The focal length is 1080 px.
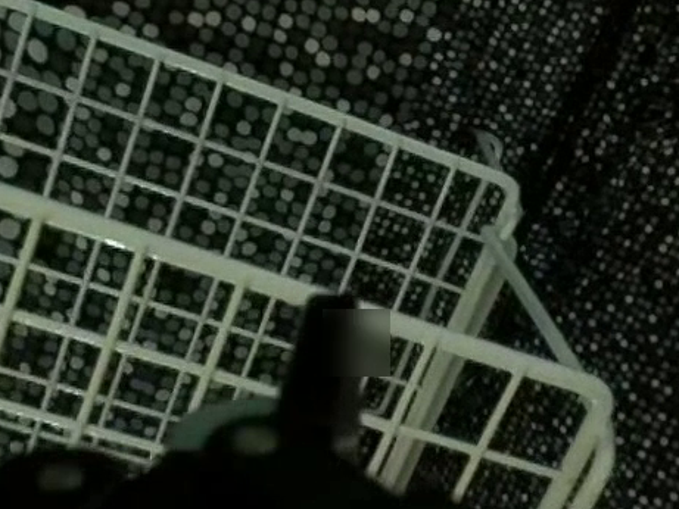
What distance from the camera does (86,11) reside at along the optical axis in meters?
0.59

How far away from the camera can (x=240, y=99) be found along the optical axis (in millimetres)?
616

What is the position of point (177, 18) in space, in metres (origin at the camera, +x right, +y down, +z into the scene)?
(-0.088, -0.130, 0.601)

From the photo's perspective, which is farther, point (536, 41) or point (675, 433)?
point (536, 41)

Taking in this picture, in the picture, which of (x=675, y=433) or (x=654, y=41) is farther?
(x=654, y=41)

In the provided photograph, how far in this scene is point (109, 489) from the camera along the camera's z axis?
0.11 metres

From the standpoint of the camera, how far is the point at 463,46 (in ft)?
2.05

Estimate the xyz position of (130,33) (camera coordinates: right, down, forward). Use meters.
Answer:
(-0.113, -0.121, 0.599)

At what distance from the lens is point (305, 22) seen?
0.61 meters

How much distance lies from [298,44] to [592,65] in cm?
17.4

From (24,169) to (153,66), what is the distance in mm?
102

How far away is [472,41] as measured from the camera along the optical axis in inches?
24.54

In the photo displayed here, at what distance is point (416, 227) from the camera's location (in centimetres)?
66.3

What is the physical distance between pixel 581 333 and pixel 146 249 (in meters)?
0.38

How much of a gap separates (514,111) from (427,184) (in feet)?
0.23

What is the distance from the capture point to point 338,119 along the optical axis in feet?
1.55

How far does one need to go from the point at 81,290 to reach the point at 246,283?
0.40m

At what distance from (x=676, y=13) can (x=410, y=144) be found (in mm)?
238

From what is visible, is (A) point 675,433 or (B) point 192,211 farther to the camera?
(B) point 192,211

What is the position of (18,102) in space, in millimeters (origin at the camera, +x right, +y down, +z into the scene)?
(-178, -86, 623)

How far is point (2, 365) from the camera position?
673mm
